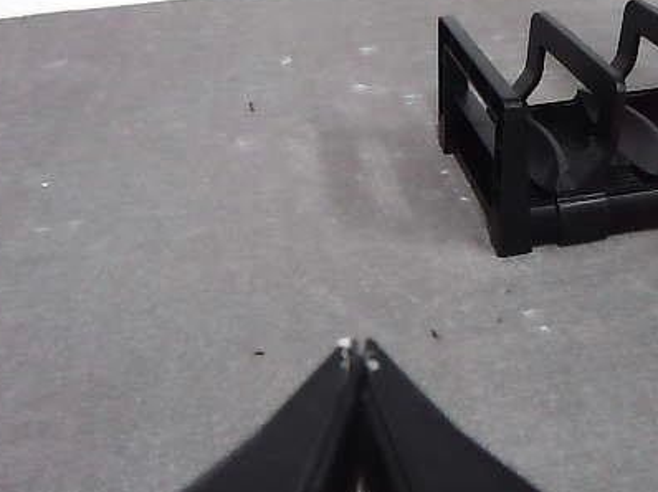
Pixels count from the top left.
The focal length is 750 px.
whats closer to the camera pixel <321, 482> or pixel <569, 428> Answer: pixel <321, 482>
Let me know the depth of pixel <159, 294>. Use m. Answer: approx. 0.347 m
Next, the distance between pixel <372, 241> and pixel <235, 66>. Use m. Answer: approx. 0.262 m
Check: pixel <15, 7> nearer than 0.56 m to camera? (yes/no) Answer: no
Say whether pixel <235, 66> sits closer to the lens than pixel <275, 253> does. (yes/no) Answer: no
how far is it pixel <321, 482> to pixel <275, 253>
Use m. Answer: approx. 0.278 m
